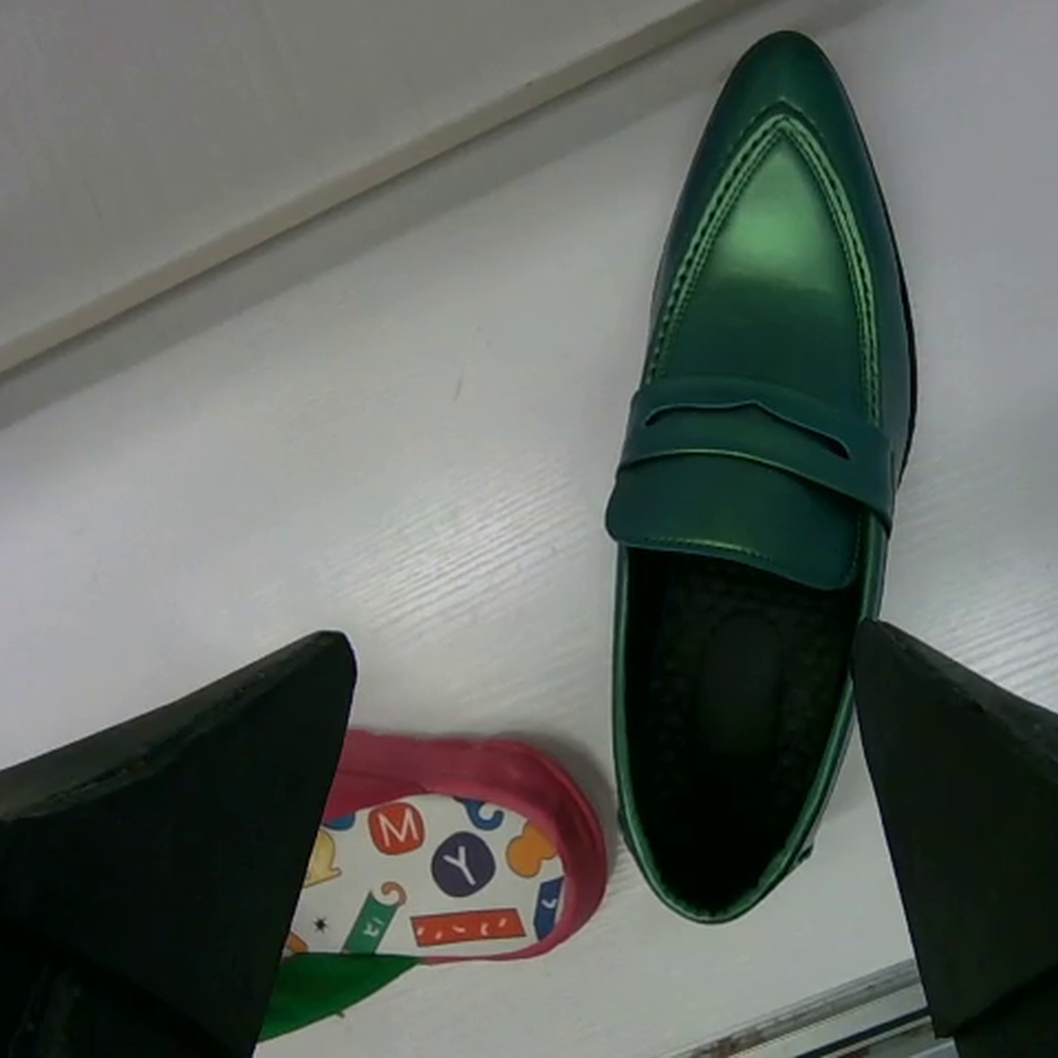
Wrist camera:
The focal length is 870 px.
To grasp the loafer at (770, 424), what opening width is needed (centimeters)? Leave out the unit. 8.8
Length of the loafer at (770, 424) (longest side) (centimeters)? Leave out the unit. 28.0
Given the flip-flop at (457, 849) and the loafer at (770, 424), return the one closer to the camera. loafer
